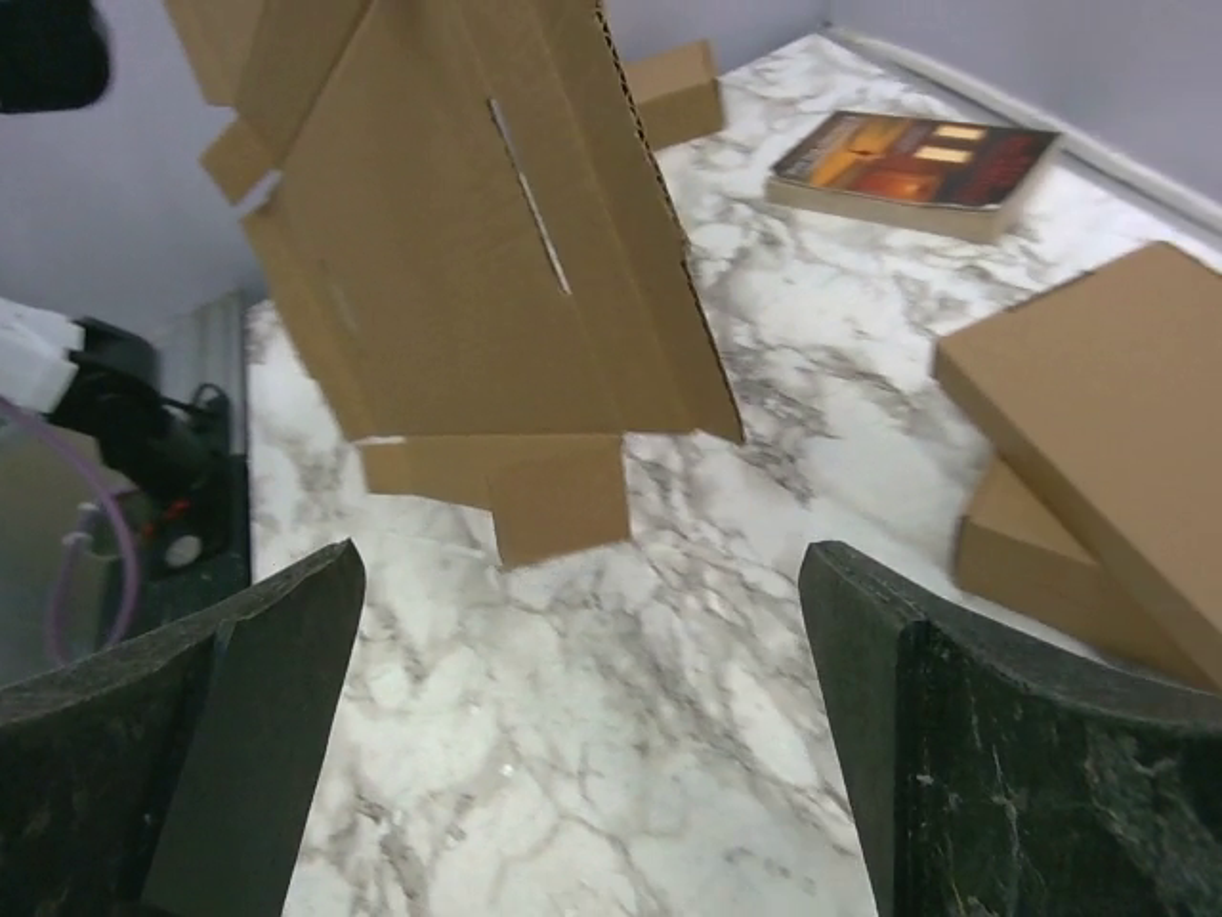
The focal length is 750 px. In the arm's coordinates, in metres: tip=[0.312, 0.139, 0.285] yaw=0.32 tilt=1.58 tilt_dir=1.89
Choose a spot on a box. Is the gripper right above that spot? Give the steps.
Box: at (464, 230)
Where the gripper would land: (758, 863)
Gap right in the image ≈ -0.031 m
Gap up in the image ≈ 0.108 m
Image right, in the arm's axes = (cos(yaw), sin(yaw)) = (cos(0.32), sin(0.32)) = (0.949, 0.315)
Image up, in the arm's axes = (-sin(yaw), cos(yaw)) = (-0.315, 0.949)
Move = gap right · image right + gap up · image up = -0.031 · (0.949, 0.315) + 0.108 · (-0.315, 0.949) = (-0.063, 0.093) m
Target = tip + move = (0.312, 0.139) + (-0.063, 0.093) = (0.249, 0.232) m
Distance to move = √((-0.063)² + 0.093²) = 0.112 m
Lined up (within 0.02 m)? 0.112 ≥ 0.02, so no
